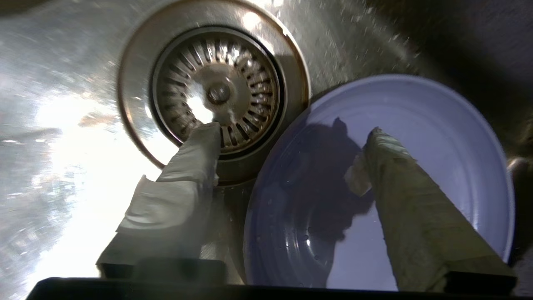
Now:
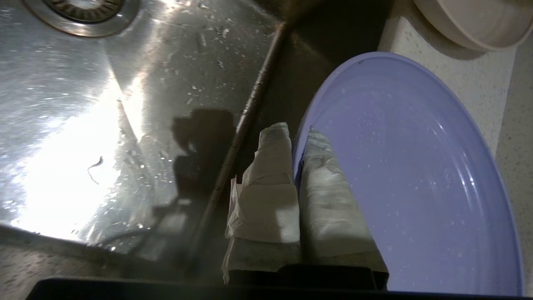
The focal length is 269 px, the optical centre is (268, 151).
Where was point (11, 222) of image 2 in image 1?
out of view
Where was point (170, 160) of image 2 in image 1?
out of view
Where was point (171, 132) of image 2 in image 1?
out of view
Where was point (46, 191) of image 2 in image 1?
out of view
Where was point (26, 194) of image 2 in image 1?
out of view
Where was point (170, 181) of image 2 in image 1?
out of view
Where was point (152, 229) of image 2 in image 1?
out of view
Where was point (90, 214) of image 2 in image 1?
out of view
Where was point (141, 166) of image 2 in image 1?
out of view
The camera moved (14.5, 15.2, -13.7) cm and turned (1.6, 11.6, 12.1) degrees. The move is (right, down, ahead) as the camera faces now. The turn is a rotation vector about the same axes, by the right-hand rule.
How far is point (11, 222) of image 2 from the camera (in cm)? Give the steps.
Match in image 1: out of view, so can't triangulate
Depth: about 26.5 cm
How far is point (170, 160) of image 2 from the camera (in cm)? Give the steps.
Match in image 1: out of view, so can't triangulate
Depth: about 33.3 cm
